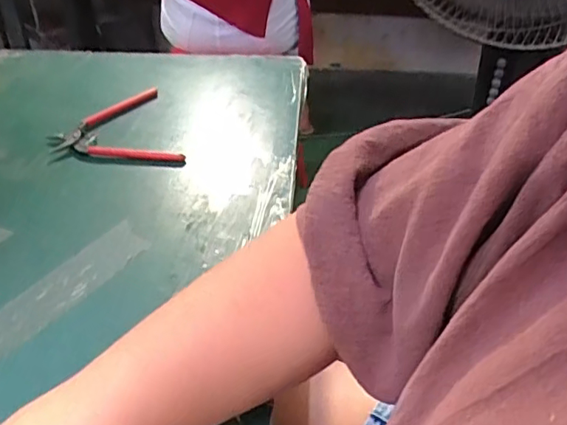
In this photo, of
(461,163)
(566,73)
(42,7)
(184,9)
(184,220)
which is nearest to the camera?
(566,73)

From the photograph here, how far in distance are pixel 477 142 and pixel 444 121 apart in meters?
0.082

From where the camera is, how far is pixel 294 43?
132.0 centimetres

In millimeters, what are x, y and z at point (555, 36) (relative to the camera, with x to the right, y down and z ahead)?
(348, -226, 703)

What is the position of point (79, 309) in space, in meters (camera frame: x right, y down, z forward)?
(-0.149, 0.071, 0.402)

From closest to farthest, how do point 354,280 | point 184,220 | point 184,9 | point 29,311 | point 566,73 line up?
point 566,73
point 354,280
point 29,311
point 184,220
point 184,9

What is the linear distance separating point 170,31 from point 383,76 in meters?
1.231

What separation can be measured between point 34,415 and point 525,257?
0.224m

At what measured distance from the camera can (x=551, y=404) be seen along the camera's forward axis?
0.549 ft

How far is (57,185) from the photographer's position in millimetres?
518

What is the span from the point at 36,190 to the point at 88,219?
0.236ft

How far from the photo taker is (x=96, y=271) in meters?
0.432

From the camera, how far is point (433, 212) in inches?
9.71

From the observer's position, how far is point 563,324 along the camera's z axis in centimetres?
17.3

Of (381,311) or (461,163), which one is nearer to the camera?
(461,163)

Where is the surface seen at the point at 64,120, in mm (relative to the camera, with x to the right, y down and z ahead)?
(-239, -101, 601)

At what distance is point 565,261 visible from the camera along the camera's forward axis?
0.610 feet

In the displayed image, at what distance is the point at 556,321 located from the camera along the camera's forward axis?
0.175 metres

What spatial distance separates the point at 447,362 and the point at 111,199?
0.373 metres

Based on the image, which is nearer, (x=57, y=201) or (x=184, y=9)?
(x=57, y=201)

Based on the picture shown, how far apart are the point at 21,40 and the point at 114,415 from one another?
1647mm

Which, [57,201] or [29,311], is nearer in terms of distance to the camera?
[29,311]

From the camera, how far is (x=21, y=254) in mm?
451
